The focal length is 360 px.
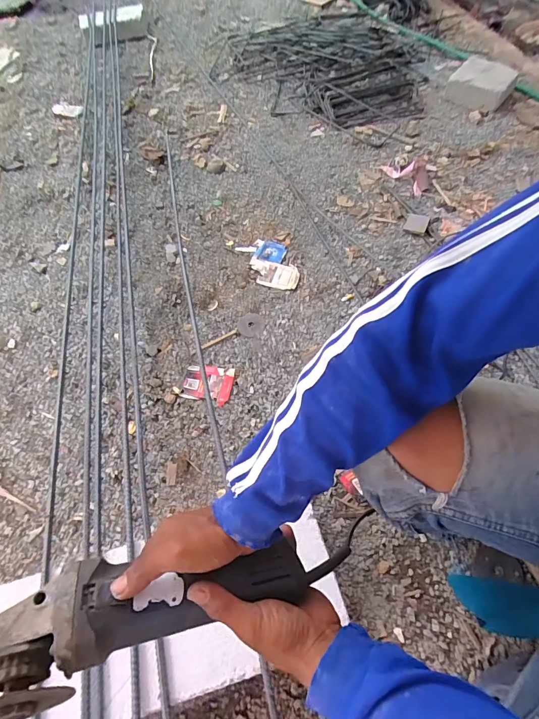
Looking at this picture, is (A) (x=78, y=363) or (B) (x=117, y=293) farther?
(B) (x=117, y=293)

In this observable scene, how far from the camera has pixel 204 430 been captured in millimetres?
743

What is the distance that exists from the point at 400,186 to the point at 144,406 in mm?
1003

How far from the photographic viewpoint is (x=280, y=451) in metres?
0.303

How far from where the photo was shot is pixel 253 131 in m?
1.280

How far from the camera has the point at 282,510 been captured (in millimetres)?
311

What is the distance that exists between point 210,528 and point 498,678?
50.6cm

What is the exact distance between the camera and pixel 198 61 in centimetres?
141.4

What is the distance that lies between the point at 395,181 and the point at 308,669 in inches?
48.52

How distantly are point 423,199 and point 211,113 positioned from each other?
0.805 m

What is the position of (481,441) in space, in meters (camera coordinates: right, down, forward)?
(0.175, 0.068, 0.301)

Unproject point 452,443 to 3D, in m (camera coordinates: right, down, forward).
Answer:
(0.153, 0.070, 0.304)

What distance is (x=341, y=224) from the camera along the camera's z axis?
1.048m

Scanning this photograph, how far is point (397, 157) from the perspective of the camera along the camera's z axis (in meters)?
1.218

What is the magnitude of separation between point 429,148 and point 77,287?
4.013 feet

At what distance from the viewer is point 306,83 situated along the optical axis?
1.385 m

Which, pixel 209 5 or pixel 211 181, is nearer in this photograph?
pixel 211 181

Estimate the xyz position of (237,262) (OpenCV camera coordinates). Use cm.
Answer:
(-8.7, -26.3, 98.4)

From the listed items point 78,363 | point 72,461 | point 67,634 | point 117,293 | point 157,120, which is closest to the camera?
point 67,634

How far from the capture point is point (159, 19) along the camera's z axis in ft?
5.072

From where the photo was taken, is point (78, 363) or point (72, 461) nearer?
point (72, 461)

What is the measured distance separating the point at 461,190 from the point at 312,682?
1.289 metres

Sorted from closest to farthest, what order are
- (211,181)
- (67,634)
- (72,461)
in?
(67,634) → (72,461) → (211,181)
